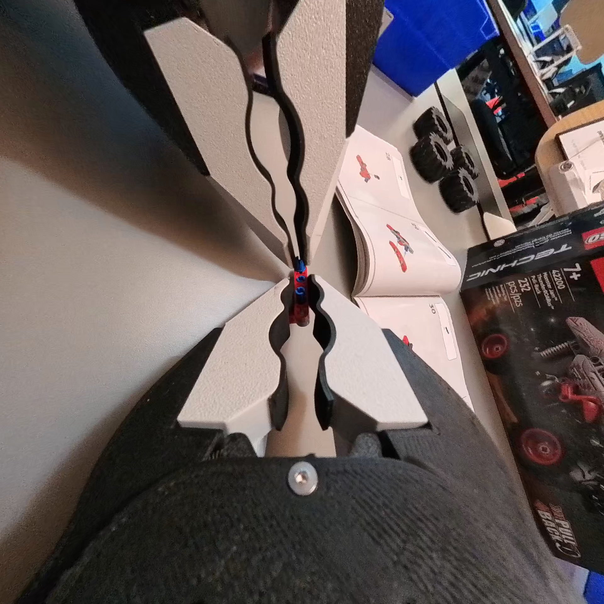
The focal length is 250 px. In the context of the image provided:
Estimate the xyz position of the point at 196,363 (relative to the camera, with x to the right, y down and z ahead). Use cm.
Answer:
(-3.3, 1.9, 7.9)

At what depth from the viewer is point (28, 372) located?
0.09 m

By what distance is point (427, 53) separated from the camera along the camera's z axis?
323 mm

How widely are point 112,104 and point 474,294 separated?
33.9 cm

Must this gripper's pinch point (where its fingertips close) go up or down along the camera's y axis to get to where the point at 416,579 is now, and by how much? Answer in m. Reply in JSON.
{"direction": "down", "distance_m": 0.056}

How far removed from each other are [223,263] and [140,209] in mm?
46

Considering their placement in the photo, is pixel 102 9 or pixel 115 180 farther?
pixel 115 180

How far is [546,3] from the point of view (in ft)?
14.02

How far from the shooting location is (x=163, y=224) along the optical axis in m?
0.13

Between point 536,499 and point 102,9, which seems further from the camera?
point 536,499

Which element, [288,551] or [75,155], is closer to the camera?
[288,551]

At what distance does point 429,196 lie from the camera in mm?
320

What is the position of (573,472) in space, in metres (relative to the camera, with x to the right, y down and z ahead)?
(0.239, 0.151, 0.223)

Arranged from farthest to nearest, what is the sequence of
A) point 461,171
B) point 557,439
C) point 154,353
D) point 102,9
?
point 461,171 → point 557,439 → point 154,353 → point 102,9

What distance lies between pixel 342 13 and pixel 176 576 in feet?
0.48

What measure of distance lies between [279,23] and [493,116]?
8.256ft

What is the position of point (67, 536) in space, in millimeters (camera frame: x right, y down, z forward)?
(-42, 42, 45)

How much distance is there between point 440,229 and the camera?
0.31 metres

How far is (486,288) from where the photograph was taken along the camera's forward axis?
0.27 metres

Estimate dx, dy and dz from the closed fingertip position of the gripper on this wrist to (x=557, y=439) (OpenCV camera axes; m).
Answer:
(0.233, 0.139, 0.078)

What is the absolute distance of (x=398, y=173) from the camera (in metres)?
0.29

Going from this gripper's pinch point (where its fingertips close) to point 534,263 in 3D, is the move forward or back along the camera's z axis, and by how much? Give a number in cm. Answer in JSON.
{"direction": "forward", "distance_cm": 9.3}

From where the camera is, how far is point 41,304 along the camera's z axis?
9.5 cm

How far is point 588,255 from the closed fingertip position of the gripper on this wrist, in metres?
0.25

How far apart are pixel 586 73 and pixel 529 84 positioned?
71.2cm

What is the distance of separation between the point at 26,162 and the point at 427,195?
353mm

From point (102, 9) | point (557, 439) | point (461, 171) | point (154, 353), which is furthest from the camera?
point (461, 171)
